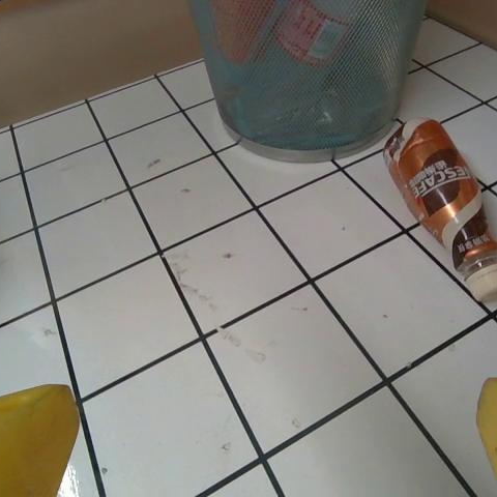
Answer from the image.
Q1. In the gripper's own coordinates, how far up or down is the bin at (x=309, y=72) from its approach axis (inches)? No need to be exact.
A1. up 2 inches

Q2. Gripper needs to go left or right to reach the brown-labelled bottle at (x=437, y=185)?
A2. right

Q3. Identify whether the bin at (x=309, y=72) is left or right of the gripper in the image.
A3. right

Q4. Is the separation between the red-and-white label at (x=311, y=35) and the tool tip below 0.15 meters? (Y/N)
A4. N

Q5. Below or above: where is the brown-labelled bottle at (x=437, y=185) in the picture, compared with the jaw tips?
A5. above

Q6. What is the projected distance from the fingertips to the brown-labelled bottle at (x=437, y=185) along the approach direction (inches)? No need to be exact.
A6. about 10 inches

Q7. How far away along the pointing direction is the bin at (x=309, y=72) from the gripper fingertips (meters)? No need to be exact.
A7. about 0.31 meters

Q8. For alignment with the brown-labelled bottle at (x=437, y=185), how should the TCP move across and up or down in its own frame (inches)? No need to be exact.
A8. right 5 inches, then down 1 inch

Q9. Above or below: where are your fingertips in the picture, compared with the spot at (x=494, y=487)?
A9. above

